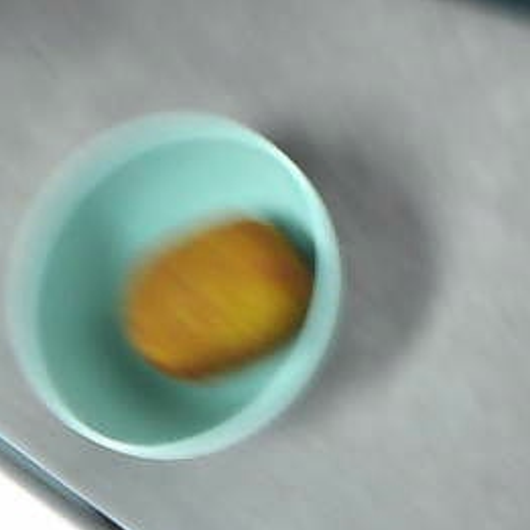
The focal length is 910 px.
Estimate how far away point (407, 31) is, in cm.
36.7
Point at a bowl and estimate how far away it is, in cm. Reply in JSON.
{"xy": [63, 281], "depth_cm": 34.4}
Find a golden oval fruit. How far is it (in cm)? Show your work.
Position in the image: (218, 295)
Edge pixels: (133, 343), (302, 254)
Span in pixels = sqrt((302 - 133)^2 + (343 - 254)^2) = 191 px
True span ≈ 6.8 cm
Distance = focal length * true span / span in pixels = 910 * 6.8 / 191 = 32.4 cm
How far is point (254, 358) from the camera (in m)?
0.324
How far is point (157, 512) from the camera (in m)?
0.354
